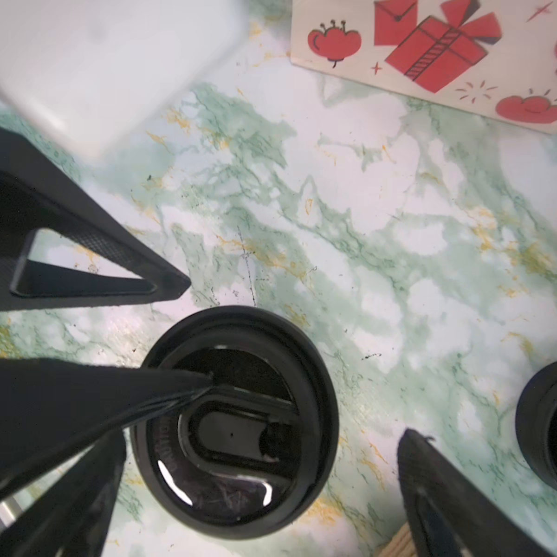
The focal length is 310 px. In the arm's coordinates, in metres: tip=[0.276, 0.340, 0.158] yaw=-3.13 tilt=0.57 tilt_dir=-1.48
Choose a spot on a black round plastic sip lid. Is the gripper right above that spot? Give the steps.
Black round plastic sip lid: pixel (235, 459)
Where the gripper would land: (258, 418)
Error right in the image ≈ -0.008 m
Error up in the image ≈ -0.015 m
Image right, in the arm's axes = (cos(yaw), sin(yaw)) = (cos(-3.13), sin(-3.13)) = (-1.000, -0.012)
Image up, in the arm's axes = (-sin(yaw), cos(yaw)) = (0.012, -1.000)
Move = error right × image right + error up × image up = -0.008 × (-1.000, -0.012) + (-0.015) × (0.012, -1.000) = (0.008, 0.015) m
Goal = tip + move = (0.276, 0.340) + (0.008, 0.015) = (0.284, 0.355) m
Length of the move = √(0.008² + 0.015²) = 0.017 m
Lined up (within 0.02 m)? 0.017 < 0.02, so yes
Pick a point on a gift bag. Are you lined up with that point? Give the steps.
Gift bag: pixel (526, 62)
Where the gripper would land: (258, 418)
Error right in the image ≈ 0.160 m
Error up in the image ≈ 0.177 m
Image right, in the arm's axes = (cos(yaw), sin(yaw)) = (cos(-3.13), sin(-3.13)) = (-1.000, -0.012)
Image up, in the arm's axes = (-sin(yaw), cos(yaw)) = (0.012, -1.000)
Move = error right × image right + error up × image up = 0.160 × (-1.000, -0.012) + 0.177 × (0.012, -1.000) = (-0.158, -0.179) m
Goal = tip + move = (0.276, 0.340) + (-0.158, -0.179) = (0.118, 0.161) m
Length of the move = √((-0.158)² + (-0.179)²) = 0.239 m
Lined up (within 0.02 m)? 0.239 ≥ 0.02, so no
